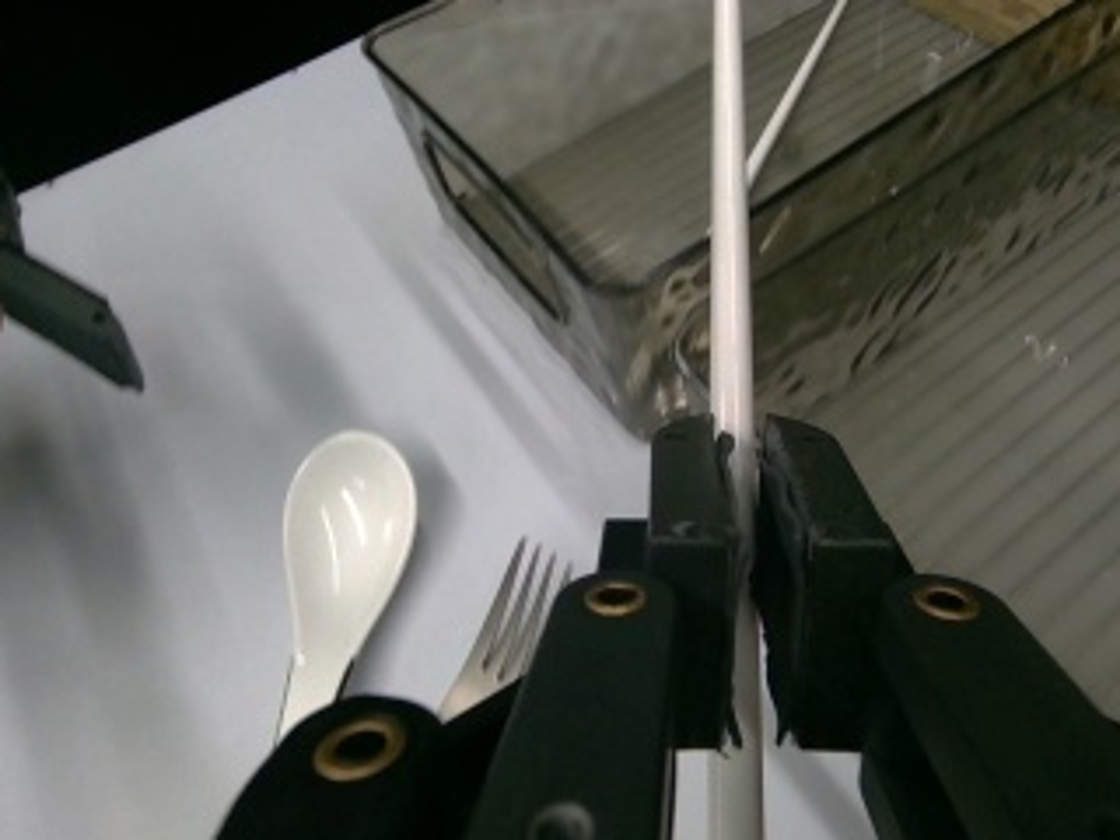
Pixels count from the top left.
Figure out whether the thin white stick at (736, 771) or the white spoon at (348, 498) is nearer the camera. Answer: thin white stick
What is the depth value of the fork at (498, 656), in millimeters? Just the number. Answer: 215
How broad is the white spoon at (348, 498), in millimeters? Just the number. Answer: 32
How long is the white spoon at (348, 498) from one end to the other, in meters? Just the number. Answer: 0.072
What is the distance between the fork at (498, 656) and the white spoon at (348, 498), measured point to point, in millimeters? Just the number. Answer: 67
